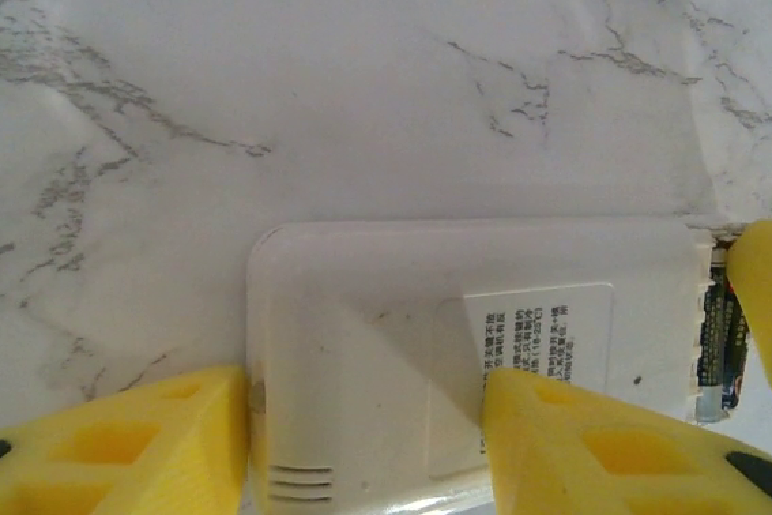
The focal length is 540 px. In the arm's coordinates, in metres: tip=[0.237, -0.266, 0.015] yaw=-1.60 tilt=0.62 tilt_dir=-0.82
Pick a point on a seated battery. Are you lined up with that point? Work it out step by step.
Seated battery: at (719, 344)
Spot straight below the gripper: (368, 392)
Offset right in the image ≈ 0.086 m
Offset up in the image ≈ 0.001 m
Image right, in the arm's axes = (cos(yaw), sin(yaw)) = (cos(-1.60), sin(-1.60)) = (-0.029, -1.000)
Image up, in the arm's axes = (-sin(yaw), cos(yaw)) = (1.000, -0.029)
Move = offset right · image right + offset up · image up = 0.086 · (-0.029, -1.000) + 0.001 · (1.000, -0.029) = (-0.001, -0.086) m
New position = tip + move = (0.237, -0.266) + (-0.001, -0.086) = (0.236, -0.352) m
Distance to move = √((-0.001)² + (-0.086)²) = 0.086 m
Lined up (within 0.02 m)? 0.086 ≥ 0.02, so no
